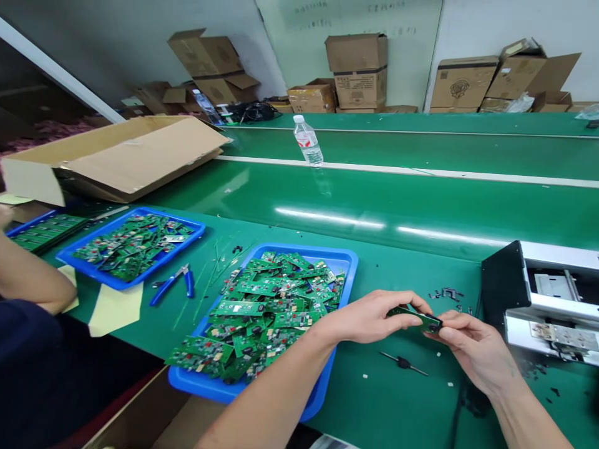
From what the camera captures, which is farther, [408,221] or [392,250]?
[408,221]

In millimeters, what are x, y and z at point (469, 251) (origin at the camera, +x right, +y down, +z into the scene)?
(392, 87, 364)

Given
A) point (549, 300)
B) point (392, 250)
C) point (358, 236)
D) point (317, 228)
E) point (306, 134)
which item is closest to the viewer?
point (549, 300)

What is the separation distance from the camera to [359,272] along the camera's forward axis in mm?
427

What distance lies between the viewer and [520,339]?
0.192 metres

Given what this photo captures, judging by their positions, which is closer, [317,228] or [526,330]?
[526,330]

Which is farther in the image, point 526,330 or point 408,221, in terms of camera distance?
point 408,221

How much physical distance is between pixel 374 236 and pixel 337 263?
143 mm

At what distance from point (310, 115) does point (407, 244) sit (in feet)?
4.417

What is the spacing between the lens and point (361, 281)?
411mm

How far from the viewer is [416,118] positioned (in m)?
0.967

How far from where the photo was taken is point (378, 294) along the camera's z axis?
0.852 ft

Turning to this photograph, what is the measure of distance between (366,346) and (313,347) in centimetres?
13.7

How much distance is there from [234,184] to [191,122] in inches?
14.94

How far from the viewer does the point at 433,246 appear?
0.413m

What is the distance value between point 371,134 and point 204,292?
99.2 centimetres

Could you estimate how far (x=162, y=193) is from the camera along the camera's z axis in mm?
1061

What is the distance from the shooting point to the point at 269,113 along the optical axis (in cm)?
139.6

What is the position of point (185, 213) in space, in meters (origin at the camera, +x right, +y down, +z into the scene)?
(-0.350, -0.046, 0.787)

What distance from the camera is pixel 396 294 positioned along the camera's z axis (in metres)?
0.251

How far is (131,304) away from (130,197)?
55.8 centimetres

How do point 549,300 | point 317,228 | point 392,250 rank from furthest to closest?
point 317,228, point 392,250, point 549,300

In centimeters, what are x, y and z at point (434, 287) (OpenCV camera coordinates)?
(27.2, 17.3, 33.9)
